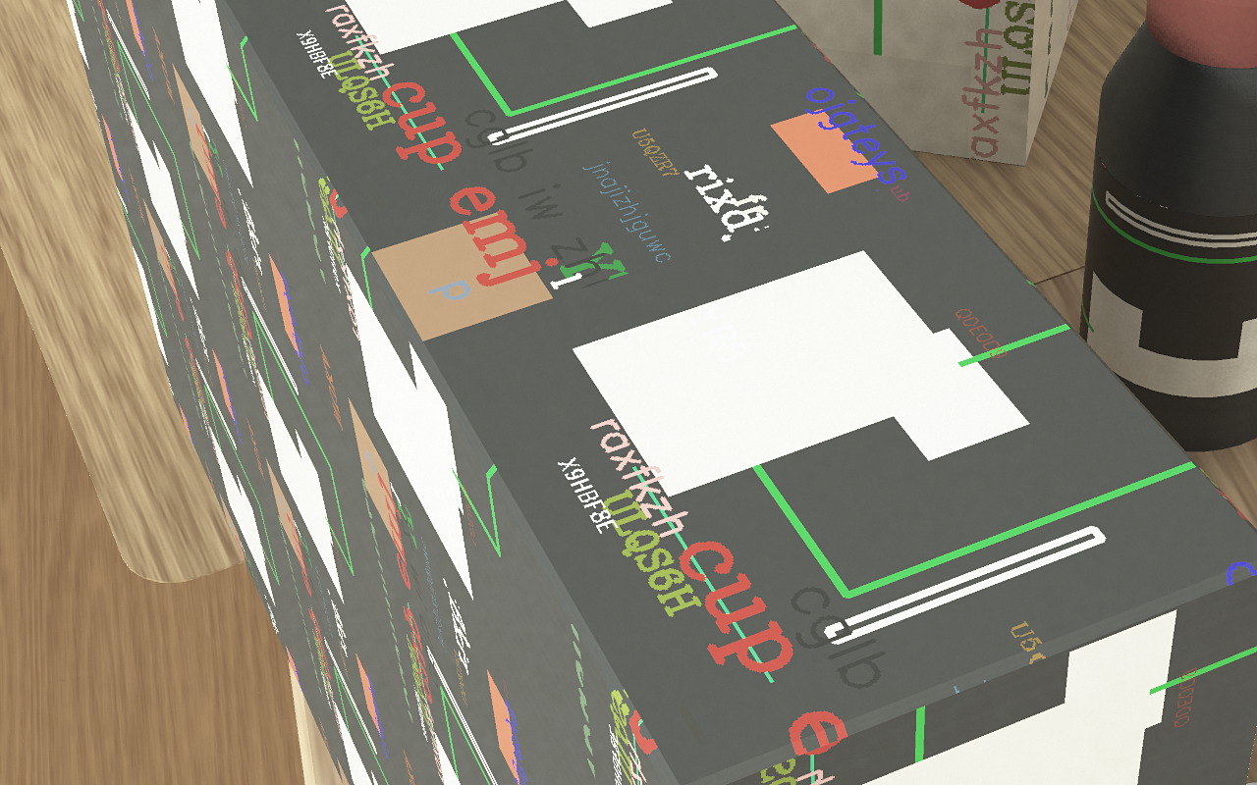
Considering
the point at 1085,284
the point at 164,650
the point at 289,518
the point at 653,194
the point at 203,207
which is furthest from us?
the point at 164,650

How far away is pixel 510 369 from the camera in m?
0.211

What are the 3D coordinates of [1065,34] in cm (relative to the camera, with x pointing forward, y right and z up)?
(57.3, 10.7, 8.7)

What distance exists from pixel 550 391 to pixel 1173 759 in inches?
2.46

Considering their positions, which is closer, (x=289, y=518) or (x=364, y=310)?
(x=364, y=310)

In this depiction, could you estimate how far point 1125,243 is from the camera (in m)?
0.444

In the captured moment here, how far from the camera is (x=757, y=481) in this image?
0.651ft

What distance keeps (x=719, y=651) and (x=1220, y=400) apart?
0.297 m

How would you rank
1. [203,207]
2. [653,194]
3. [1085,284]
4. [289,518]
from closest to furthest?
[653,194] → [203,207] → [289,518] → [1085,284]

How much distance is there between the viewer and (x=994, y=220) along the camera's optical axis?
52.6 centimetres

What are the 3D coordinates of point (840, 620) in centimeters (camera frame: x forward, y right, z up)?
(18.6, 1.7, -1.8)

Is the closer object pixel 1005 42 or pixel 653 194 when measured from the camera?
pixel 653 194

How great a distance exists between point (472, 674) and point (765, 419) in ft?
0.184

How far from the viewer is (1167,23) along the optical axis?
0.417 m

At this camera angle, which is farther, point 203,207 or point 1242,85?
point 1242,85

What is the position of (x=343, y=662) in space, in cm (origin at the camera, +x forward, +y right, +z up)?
(35.6, -4.3, -4.1)

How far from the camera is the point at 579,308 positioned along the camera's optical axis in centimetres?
21.6

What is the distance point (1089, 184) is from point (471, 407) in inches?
13.79

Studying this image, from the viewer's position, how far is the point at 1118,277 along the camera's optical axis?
451mm

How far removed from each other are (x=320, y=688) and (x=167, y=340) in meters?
0.095

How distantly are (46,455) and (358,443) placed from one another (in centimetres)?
156.1

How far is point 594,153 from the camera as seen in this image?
0.766 ft

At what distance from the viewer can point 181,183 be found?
351 mm
